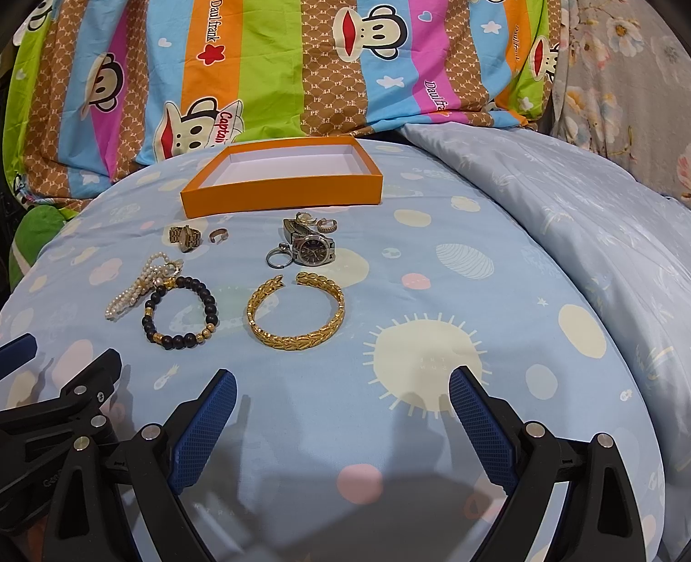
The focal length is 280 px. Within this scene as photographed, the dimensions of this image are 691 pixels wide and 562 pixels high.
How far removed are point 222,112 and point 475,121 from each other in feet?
2.003

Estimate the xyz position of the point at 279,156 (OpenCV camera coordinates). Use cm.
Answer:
(-10.7, -20.4, 42.2)

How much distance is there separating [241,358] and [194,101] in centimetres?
61.5

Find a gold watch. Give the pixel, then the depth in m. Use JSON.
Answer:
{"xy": [185, 238], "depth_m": 0.218}

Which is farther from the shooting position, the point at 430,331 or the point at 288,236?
the point at 288,236

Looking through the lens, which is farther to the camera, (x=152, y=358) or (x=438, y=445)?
(x=152, y=358)

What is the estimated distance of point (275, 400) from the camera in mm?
126

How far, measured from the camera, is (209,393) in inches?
3.43

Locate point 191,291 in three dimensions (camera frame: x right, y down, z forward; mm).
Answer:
(-110, 6, 182)

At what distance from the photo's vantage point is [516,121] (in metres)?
0.666

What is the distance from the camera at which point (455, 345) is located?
15.2 cm

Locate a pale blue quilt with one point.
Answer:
(593, 227)

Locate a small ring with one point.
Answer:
(217, 236)

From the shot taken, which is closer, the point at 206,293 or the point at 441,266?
the point at 206,293

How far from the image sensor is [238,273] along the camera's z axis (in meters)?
0.198

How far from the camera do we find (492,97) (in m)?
0.594

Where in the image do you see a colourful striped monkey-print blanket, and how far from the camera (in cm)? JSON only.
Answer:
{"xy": [273, 58], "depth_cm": 49.1}

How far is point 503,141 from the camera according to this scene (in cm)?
47.7

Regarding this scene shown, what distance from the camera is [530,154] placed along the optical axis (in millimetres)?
436

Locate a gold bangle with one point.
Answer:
(293, 313)

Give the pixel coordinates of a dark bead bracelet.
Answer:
(179,313)

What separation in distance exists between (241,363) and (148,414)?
0.206 ft

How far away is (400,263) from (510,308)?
88 millimetres
